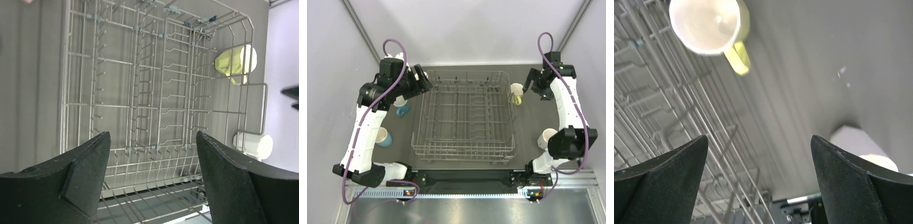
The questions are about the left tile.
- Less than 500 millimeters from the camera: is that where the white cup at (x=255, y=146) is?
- no
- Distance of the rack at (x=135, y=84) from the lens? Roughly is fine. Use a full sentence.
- The camera sees the rack at (x=135, y=84) at a depth of 502 millimeters.
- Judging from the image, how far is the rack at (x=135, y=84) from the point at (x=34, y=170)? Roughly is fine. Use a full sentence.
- The vector from the rack at (x=135, y=84) to the point at (x=34, y=170) has a length of 442 millimeters.
